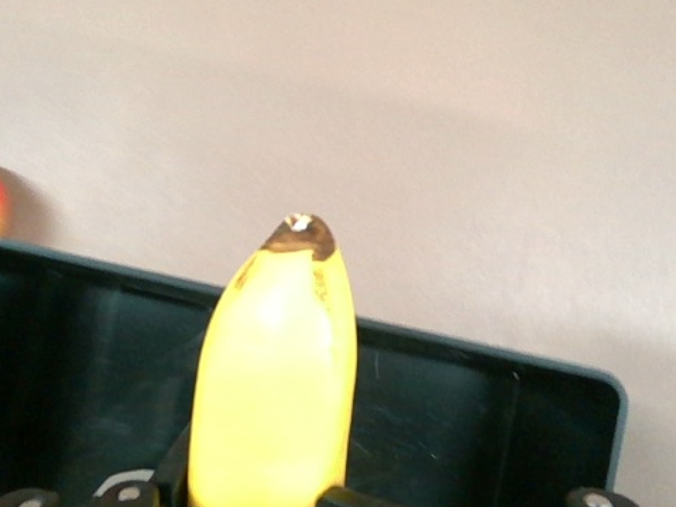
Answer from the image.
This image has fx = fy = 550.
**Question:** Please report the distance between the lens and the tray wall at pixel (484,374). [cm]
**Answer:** 33.3 cm

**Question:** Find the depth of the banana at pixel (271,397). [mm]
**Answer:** 109 mm

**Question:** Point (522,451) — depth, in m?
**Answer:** 0.313 m

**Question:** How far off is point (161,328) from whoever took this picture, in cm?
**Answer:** 33.3 cm

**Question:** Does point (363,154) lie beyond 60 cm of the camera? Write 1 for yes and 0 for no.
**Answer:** 0

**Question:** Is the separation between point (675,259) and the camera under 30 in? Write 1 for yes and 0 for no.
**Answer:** 1

